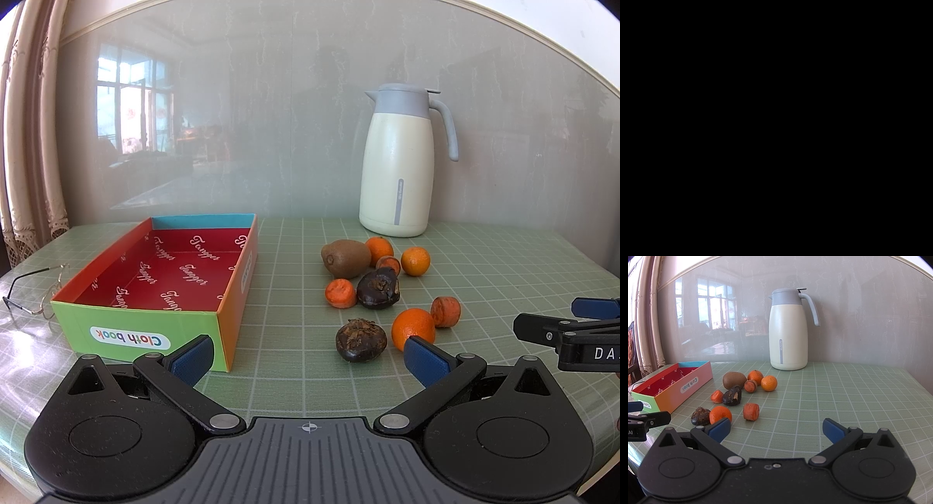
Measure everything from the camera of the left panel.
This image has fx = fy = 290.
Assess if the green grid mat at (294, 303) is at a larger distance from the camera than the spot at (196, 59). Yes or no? No.
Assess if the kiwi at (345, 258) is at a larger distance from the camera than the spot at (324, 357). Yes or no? Yes.
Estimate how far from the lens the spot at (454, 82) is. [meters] 0.474 meters.
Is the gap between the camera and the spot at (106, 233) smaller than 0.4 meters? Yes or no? No.
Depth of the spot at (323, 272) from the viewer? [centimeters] 37.2 centimeters.
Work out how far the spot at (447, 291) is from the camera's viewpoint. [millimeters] 330 millimeters.
